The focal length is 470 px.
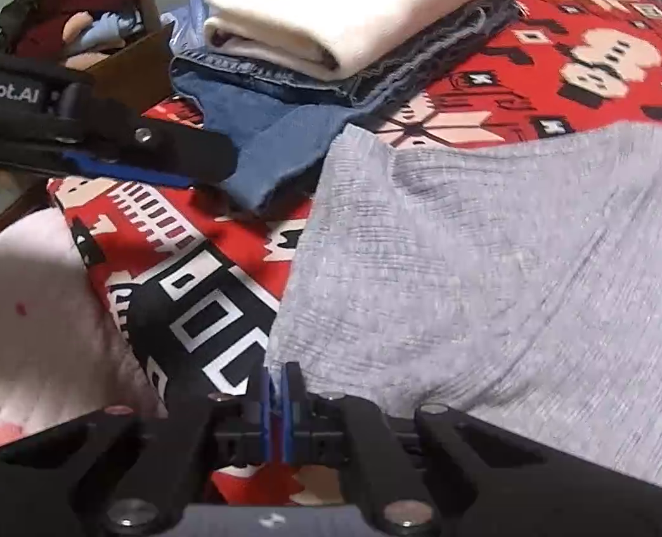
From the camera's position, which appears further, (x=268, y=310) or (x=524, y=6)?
(x=524, y=6)

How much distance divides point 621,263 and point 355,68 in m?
0.165

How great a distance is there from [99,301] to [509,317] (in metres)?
0.201

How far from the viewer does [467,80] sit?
28.8 centimetres

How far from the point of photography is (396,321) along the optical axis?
6.93 inches

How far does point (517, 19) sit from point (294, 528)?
1.338 feet

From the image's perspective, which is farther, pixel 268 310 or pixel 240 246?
pixel 240 246

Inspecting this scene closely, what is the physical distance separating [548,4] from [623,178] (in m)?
0.274

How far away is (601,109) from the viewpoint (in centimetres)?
24.6

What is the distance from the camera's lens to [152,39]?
3.132 ft

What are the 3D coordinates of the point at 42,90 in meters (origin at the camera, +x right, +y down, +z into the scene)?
(-0.074, -0.047, 0.099)

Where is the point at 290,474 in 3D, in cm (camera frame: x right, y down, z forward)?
(-1.2, 6.9, 14.6)

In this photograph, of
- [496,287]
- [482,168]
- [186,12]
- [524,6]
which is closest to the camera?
[496,287]

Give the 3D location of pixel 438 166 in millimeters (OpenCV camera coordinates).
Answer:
(53, -49, 222)

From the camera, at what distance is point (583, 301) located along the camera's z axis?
16.3 cm

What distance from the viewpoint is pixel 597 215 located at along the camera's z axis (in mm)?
187

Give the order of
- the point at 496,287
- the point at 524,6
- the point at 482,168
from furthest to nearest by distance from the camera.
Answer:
the point at 524,6
the point at 482,168
the point at 496,287

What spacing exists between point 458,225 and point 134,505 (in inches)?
6.98

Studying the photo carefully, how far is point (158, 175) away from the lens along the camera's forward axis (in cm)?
14.7

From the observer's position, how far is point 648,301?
154 mm

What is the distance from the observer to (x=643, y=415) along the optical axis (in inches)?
5.08

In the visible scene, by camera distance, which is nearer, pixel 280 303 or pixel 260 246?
pixel 280 303

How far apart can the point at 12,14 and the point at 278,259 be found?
1156 millimetres
